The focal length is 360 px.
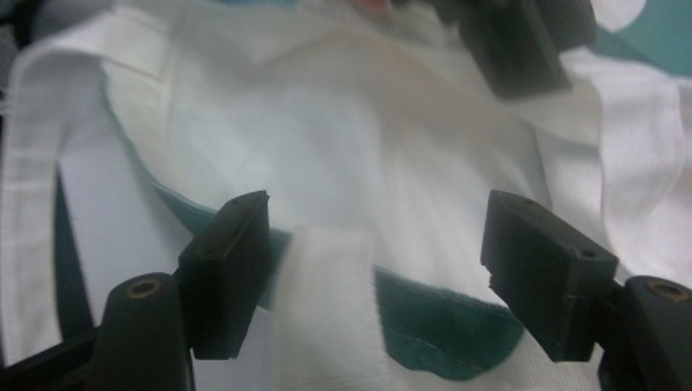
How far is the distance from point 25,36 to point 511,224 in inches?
13.08

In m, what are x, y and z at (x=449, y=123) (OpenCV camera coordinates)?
(0.058, -0.040, 0.198)

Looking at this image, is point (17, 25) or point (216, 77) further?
point (17, 25)

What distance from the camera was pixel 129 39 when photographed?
0.203 metres

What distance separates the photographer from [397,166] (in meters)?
0.180

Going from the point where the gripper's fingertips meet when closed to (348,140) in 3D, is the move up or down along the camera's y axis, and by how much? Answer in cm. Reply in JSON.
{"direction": "up", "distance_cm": 3.5}

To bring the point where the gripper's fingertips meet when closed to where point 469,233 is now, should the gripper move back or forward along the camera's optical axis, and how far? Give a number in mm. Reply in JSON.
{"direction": "forward", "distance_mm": 59}

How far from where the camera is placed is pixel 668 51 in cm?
20.5

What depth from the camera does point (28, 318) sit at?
163 mm

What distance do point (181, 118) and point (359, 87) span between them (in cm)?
10.3

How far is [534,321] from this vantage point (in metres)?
0.074

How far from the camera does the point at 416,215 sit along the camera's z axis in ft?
0.566

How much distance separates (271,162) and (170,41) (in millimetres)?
101

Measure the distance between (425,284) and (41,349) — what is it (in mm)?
175

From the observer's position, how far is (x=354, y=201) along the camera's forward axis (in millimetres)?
179

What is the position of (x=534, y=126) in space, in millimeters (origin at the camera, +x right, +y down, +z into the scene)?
(100, -36, 187)

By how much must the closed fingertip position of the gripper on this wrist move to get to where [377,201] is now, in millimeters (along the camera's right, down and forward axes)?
(7, -3, 65)

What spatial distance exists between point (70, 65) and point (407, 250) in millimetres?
242

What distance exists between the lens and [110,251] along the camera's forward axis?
0.180 meters

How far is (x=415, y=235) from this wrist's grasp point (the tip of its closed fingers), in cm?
6.4

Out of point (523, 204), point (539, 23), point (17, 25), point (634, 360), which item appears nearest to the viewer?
point (634, 360)

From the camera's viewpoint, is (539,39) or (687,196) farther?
(687,196)

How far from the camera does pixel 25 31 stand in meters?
0.249

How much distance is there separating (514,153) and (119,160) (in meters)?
0.220

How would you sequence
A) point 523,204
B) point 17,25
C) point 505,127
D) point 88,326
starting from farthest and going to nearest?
1. point 17,25
2. point 505,127
3. point 88,326
4. point 523,204

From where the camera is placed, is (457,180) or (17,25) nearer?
(457,180)

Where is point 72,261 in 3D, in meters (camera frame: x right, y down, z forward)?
(-0.138, 0.034, 0.178)
